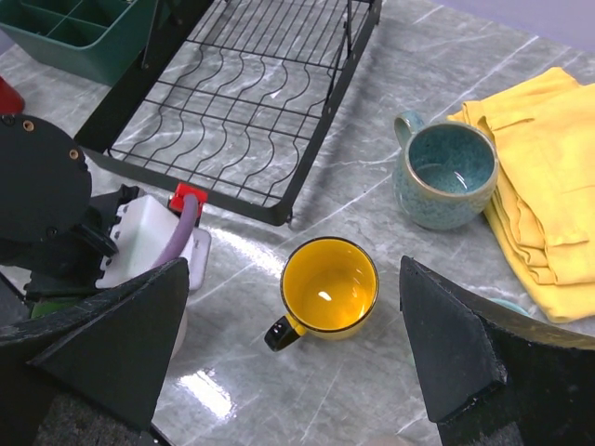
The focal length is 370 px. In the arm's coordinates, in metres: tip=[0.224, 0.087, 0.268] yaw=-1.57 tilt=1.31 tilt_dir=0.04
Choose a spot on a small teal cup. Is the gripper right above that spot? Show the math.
Small teal cup: pixel (444, 177)
Where the gripper would land: (328, 330)
Offset right in the image ≈ 0.136 m
Offset up in the image ≈ 0.186 m
Image right, in the arm's axes = (cos(yaw), sin(yaw)) = (cos(-1.57), sin(-1.57)) = (0.001, -1.000)
Image up, in the arm's axes = (-sin(yaw), cos(yaw)) = (1.000, 0.001)
Move = offset right · image right + offset up · image up = 0.136 · (0.001, -1.000) + 0.186 · (1.000, 0.001) = (0.186, -0.136) m
New position = tip + move = (0.224, 0.087) + (0.186, -0.136) = (0.410, -0.049) m
Length of the move = √(0.186² + (-0.136)²) = 0.230 m
Lined up (within 0.02 m)? 0.230 ≥ 0.02, so no
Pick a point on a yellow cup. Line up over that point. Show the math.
Yellow cup: pixel (329, 278)
Where the gripper would land: (328, 330)
Offset right in the image ≈ -0.004 m
Offset up in the image ≈ 0.066 m
Image right, in the arm's axes = (cos(yaw), sin(yaw)) = (cos(-1.57), sin(-1.57)) = (0.001, -1.000)
Image up, in the arm's axes = (-sin(yaw), cos(yaw)) = (1.000, 0.001)
Move = offset right · image right + offset up · image up = -0.004 · (0.001, -1.000) + 0.066 · (1.000, 0.001) = (0.066, 0.004) m
New position = tip + move = (0.224, 0.087) + (0.066, 0.004) = (0.290, 0.091) m
Length of the move = √(0.066² + 0.004²) = 0.066 m
Lined up to begin with (within 0.02 m)? 0.066 ≥ 0.02, so no
